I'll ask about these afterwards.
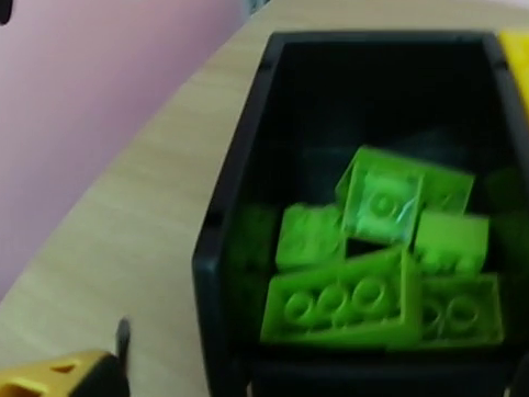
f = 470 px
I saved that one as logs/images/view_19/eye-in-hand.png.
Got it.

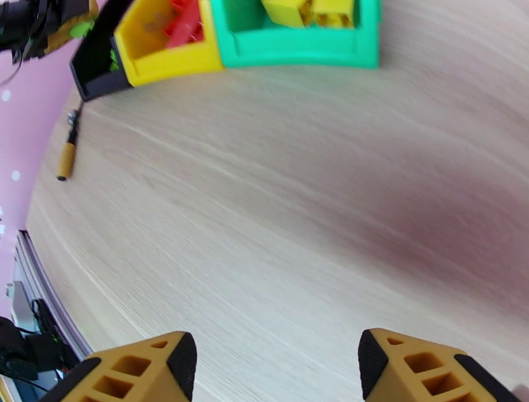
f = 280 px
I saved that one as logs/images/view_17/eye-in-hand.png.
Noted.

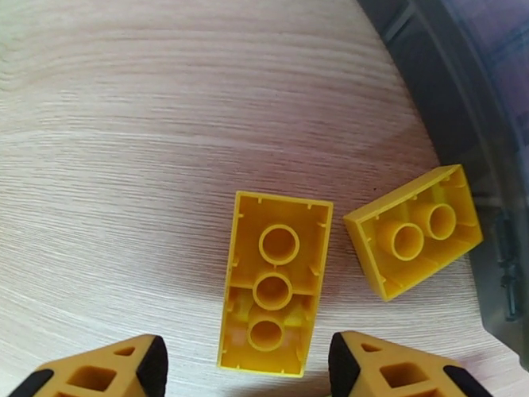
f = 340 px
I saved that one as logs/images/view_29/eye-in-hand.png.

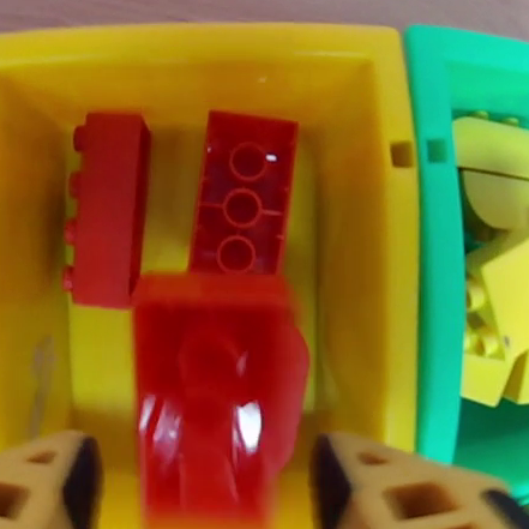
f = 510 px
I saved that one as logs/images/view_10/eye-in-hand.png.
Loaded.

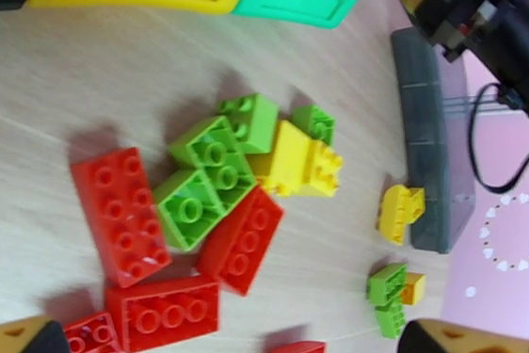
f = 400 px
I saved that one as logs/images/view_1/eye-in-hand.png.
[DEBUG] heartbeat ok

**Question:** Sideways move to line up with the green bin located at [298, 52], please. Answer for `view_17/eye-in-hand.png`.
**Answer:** right by 1.6 cm

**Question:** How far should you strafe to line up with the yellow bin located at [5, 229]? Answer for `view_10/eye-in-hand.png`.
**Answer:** left by 5.7 cm

